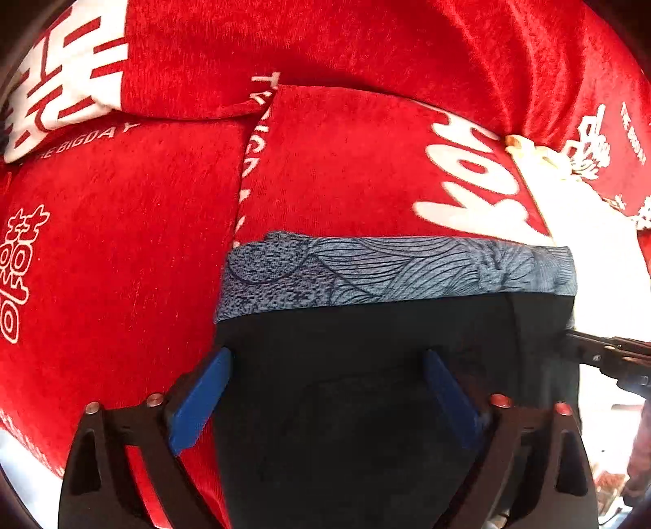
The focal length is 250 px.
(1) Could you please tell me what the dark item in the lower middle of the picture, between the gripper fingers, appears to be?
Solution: A piece of black fabric
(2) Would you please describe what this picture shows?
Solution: Two dark gripper arms with blue pads reach toward a black cloth with a patterned gray-blue band, which lies against red fabric printed with white lettering.
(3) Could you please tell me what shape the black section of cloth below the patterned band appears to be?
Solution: It looks roughly rectangular.
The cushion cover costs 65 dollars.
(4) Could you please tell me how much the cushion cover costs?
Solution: 65 dollars
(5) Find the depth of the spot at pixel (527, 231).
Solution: 21.3 cm
